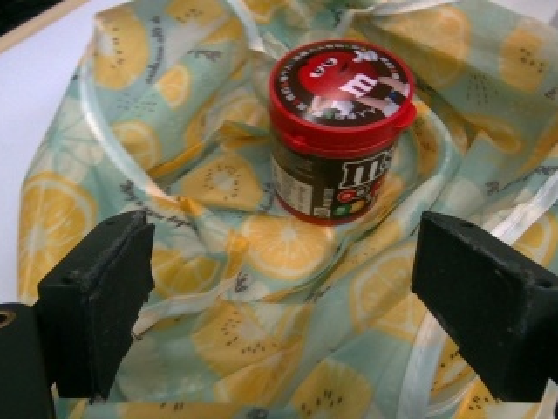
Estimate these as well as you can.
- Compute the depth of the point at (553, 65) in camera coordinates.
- 6.9 inches
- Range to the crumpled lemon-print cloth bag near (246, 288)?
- 7.6 inches
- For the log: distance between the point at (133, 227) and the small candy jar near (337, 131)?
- 3.8 inches
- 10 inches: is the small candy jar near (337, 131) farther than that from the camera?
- no
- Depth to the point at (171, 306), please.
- 5.3 inches
